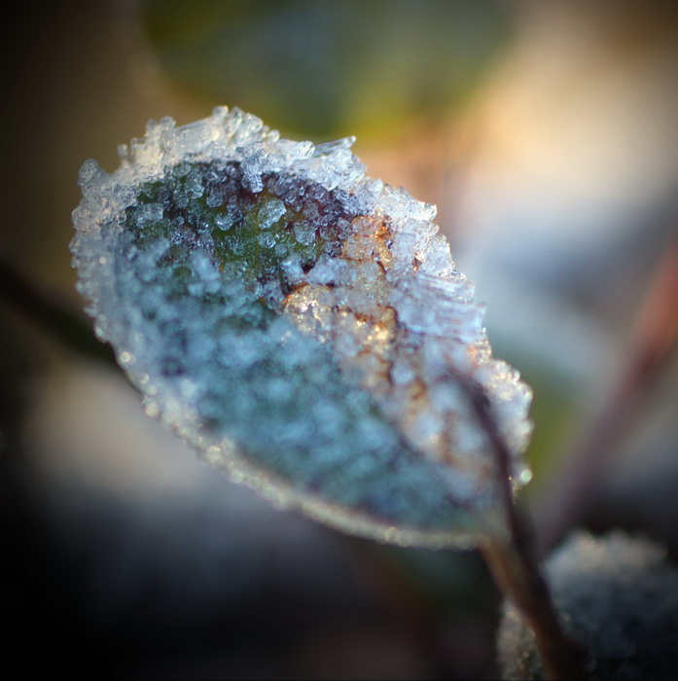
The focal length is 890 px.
The brown stem at pixel (523, 566) has a depth from the camera of 3.1 cm.
